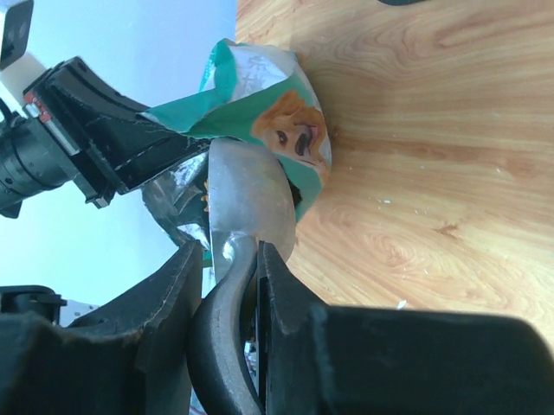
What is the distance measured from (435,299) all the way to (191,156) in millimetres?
241

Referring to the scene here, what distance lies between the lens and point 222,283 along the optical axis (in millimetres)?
115

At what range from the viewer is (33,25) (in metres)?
0.684

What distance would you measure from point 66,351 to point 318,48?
1.687ft

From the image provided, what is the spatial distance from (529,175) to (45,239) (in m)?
0.864

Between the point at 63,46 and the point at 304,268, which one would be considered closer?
the point at 304,268

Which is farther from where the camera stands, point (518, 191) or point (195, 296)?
point (518, 191)

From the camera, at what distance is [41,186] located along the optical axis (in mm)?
272

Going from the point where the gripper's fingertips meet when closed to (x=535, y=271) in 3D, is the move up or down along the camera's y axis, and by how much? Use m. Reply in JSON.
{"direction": "down", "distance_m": 0.025}

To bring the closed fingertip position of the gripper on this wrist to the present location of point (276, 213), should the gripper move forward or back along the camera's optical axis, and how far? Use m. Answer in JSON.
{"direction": "forward", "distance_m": 0.025}

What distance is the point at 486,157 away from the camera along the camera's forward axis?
0.959 ft

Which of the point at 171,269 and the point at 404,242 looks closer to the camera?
the point at 171,269

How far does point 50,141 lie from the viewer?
0.239 meters

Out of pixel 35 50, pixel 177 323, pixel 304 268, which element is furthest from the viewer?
pixel 35 50

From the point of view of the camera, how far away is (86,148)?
0.838 ft

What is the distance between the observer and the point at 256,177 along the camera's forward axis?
177mm

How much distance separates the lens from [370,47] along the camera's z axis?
40.5 cm

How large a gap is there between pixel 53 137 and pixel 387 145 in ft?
0.991

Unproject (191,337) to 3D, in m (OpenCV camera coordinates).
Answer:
(-0.022, 0.034, 0.095)

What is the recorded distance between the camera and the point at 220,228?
157mm

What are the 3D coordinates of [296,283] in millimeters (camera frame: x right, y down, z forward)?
(5, 20, 98)

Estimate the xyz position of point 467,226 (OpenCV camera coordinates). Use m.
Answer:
(0.149, 0.015, 0.307)

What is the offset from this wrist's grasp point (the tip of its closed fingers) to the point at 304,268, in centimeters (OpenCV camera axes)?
(5.9, 7.0, 39.0)

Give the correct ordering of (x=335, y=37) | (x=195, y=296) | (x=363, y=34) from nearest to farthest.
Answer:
(x=195, y=296) → (x=363, y=34) → (x=335, y=37)

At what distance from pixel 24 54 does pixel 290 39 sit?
1.329 feet

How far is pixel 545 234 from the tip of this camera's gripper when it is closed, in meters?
0.223

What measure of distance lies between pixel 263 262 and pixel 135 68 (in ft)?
2.641
